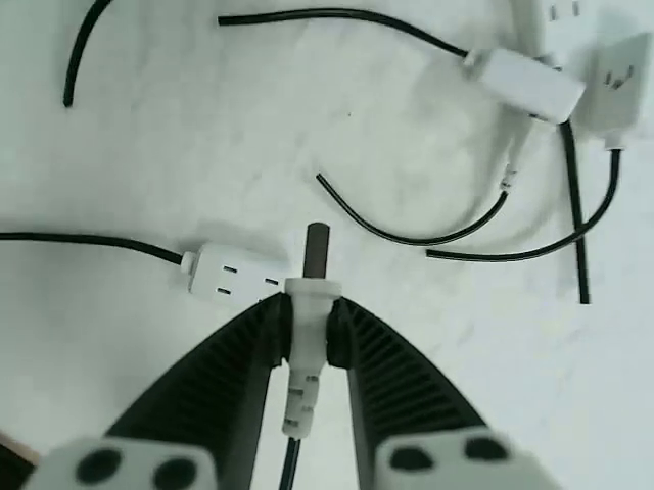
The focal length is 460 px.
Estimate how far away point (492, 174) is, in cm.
26.4
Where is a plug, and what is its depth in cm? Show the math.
Position in the image: (230, 275)
Endpoints: (227, 303), (239, 248)
Apparent span = √((239 − 227)² + (303 − 248)²) = 56 px
Physical span ≈ 3.1 cm
Depth = focal length × physical span / apparent span = 460 × 3.1 / 56 = 25.5 cm
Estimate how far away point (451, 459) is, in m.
0.074
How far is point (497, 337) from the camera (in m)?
0.282
